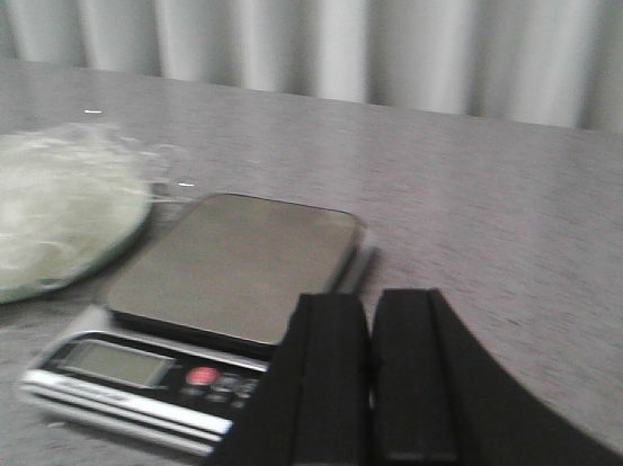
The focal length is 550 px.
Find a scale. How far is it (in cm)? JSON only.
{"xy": [159, 364], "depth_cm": 31.2}
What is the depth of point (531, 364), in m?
0.346
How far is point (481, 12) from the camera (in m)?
0.672
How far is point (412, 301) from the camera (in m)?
0.104
